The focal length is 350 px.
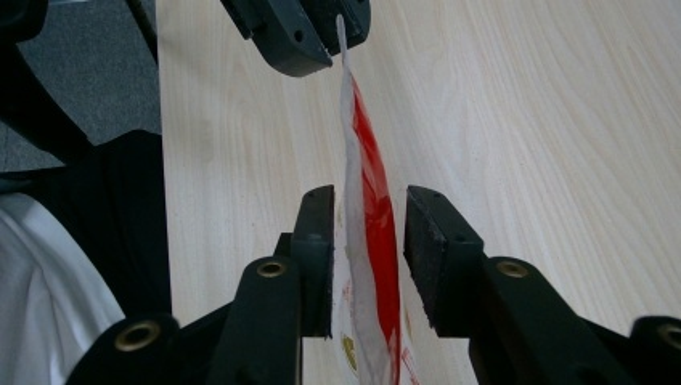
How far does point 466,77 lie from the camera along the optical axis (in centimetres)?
30.6

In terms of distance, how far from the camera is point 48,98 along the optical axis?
1.269ft

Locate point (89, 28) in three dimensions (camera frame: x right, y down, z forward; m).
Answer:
(-0.751, -0.492, 1.037)

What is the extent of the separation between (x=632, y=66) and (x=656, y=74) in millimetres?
21

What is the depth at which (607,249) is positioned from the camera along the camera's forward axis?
26.6 centimetres

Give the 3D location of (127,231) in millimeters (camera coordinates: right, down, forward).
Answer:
(-202, 38, 331)

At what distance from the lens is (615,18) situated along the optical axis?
1.060 ft

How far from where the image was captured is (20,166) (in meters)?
0.937

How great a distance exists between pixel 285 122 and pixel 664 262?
1.032 feet

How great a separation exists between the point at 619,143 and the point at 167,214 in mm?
374

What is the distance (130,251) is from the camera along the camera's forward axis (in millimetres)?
327

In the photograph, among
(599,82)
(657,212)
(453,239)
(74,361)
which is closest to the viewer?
(453,239)

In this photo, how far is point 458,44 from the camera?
31.5 cm

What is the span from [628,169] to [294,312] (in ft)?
1.095

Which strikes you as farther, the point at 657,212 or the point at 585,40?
the point at 585,40

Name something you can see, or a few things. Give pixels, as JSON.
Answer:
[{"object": "pouch", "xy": [370, 161]}]

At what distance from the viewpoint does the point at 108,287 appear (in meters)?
0.303

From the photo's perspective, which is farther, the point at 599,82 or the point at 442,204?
the point at 599,82
